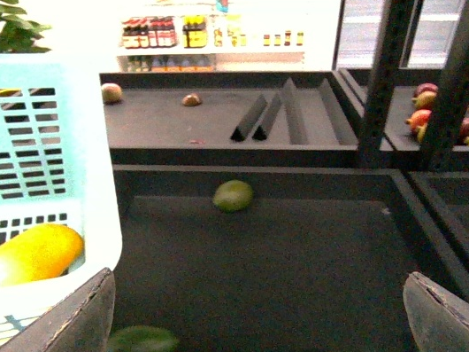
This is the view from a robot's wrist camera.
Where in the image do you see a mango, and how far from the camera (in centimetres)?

(31, 254), 33.7 cm

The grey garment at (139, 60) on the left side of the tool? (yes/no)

I don't see any grey garment in this image.

